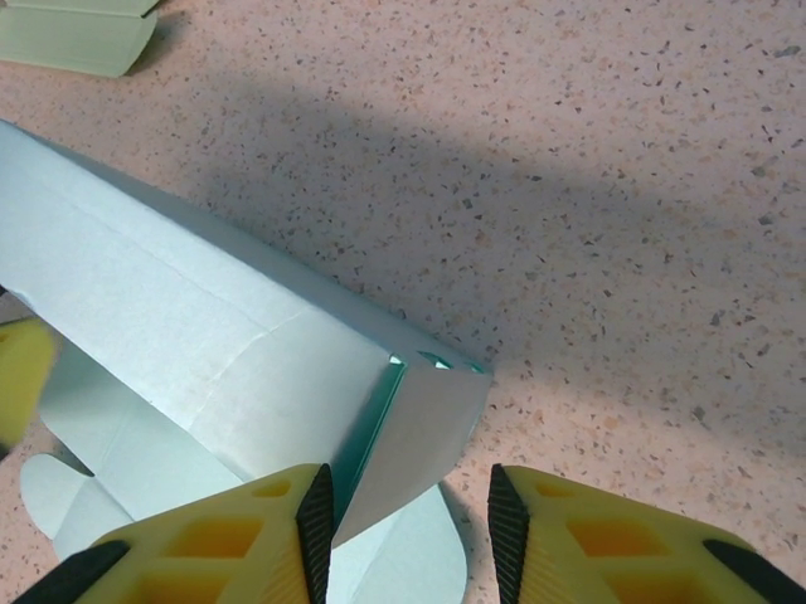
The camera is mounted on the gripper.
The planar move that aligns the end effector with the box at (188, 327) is 5 cm to the left and 2 cm up.
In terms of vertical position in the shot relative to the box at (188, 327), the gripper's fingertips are further down.
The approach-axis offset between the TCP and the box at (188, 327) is 3 cm.
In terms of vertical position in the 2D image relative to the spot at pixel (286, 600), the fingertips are further up.
